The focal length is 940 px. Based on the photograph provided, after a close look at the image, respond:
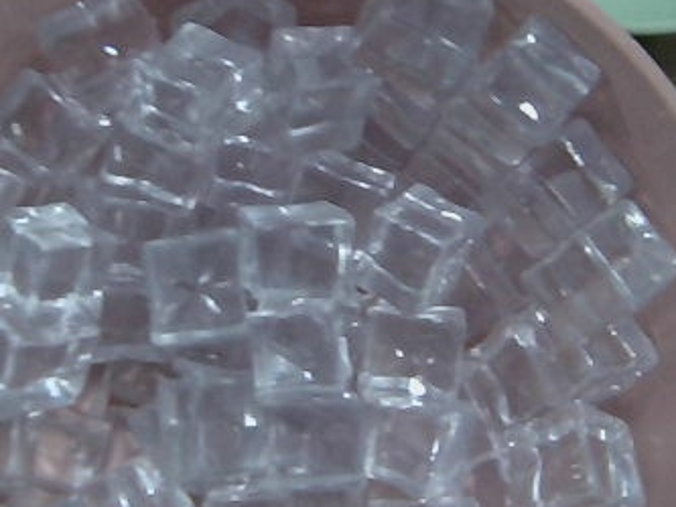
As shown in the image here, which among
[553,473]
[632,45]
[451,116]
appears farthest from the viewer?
[553,473]

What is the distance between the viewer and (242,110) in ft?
0.695

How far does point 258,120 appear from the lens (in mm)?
213

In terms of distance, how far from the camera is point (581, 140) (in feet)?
0.714

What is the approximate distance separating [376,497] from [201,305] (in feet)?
0.208

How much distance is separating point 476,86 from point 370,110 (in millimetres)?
24

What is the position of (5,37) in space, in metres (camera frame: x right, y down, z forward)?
(-0.075, -0.049, 0.203)

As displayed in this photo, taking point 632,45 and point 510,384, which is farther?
point 510,384

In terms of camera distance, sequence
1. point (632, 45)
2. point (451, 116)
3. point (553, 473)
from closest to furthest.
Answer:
point (632, 45) → point (451, 116) → point (553, 473)

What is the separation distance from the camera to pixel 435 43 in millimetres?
204

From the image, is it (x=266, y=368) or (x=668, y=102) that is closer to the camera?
(x=668, y=102)

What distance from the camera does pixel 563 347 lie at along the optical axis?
232mm

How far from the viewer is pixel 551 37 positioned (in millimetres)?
203

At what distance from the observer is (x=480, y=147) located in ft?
0.717

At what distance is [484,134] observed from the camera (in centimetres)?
21.7

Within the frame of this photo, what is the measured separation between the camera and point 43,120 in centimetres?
21.0

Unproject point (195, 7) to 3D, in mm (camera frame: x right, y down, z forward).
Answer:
(-33, -57, 211)

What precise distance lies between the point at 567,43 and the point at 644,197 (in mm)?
41

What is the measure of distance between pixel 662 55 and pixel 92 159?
17.6 centimetres

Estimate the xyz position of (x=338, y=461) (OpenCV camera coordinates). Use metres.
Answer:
(0.000, 0.050, 0.234)

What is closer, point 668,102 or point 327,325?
point 668,102
